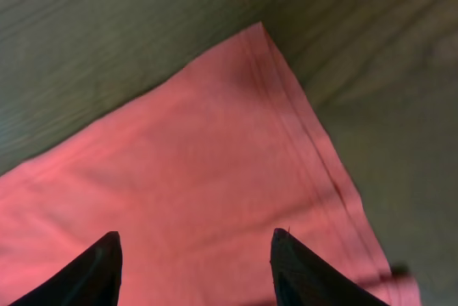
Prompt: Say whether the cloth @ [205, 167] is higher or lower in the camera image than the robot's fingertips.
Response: Higher

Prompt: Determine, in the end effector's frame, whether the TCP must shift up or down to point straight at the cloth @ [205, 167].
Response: Down

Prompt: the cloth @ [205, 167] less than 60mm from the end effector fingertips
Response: No

